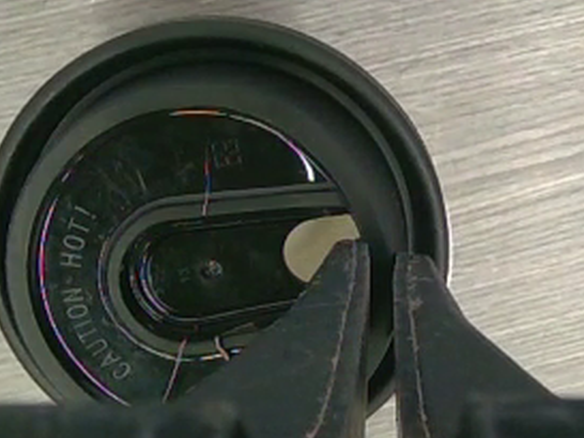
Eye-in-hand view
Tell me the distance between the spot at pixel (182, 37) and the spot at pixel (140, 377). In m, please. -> Around 0.061 m.
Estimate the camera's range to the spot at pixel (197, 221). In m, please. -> That's 0.148 m.
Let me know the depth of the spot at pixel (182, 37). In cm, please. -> I'd estimate 15.2 cm.
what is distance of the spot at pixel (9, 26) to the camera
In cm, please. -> Around 25.3 cm.
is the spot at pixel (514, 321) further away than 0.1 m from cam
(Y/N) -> Y.
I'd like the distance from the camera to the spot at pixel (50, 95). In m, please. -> Roughly 0.154 m.
